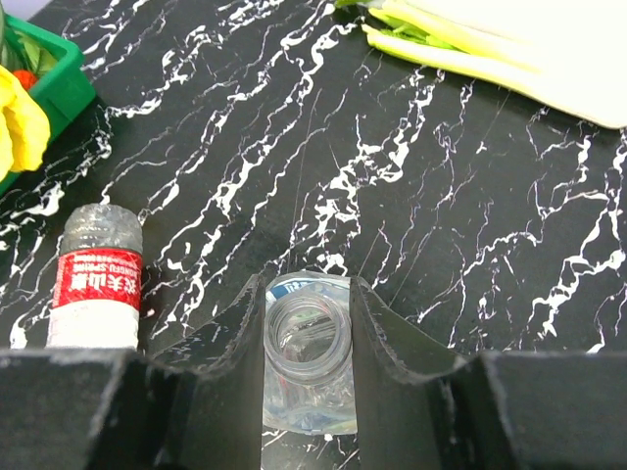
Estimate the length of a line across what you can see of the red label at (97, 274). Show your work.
Actual span ≈ 4.1 cm
Edges: (97, 299), (98, 249)
Apparent span = √((98 − 97)² + (299 − 249)²) = 50 px
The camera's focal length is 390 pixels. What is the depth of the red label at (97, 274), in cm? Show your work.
Depth = focal length × actual span ÷ apparent span = 390 × 4.1 ÷ 50 = 32.0 cm
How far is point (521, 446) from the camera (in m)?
0.030
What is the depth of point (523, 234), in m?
0.359
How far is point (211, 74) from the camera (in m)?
0.456
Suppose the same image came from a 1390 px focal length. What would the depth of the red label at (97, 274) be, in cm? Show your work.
Depth = focal length × actual span ÷ apparent span = 1390 × 4.1 ÷ 50 = 114.0 cm
